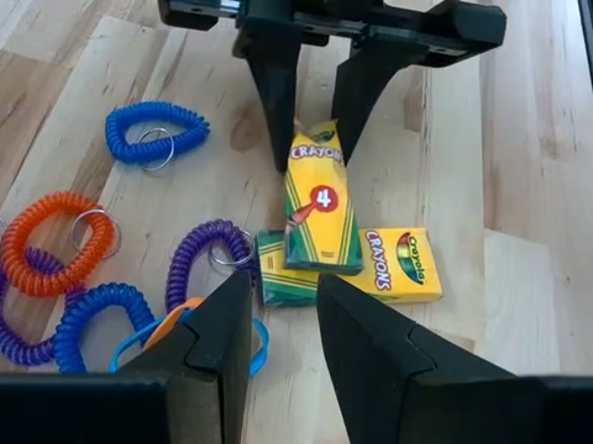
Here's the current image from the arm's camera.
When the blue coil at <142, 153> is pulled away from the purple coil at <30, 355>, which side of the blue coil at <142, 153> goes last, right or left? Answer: left
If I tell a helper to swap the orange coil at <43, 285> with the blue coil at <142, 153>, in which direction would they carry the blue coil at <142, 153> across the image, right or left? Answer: left
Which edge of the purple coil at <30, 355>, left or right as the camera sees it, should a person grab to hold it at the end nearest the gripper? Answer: right
